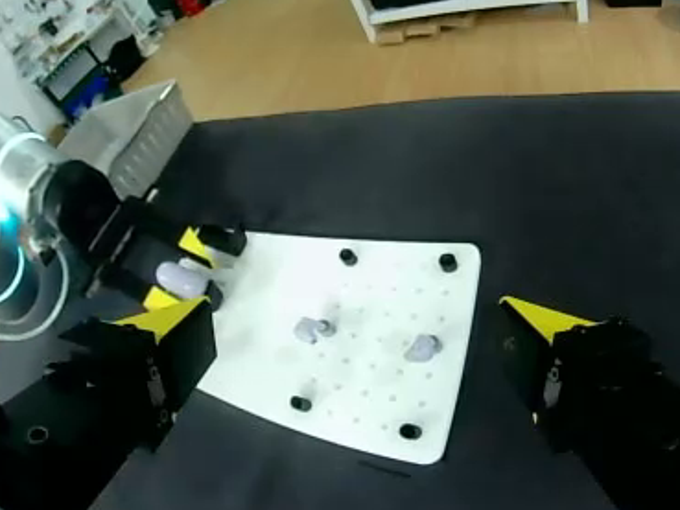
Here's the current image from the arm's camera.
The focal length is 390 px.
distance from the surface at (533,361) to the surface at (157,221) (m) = 0.347
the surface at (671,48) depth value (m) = 1.000
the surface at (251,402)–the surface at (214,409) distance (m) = 0.044
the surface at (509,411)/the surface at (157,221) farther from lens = surface at (157,221)
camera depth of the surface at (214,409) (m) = 0.306
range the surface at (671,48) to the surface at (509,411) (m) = 1.730
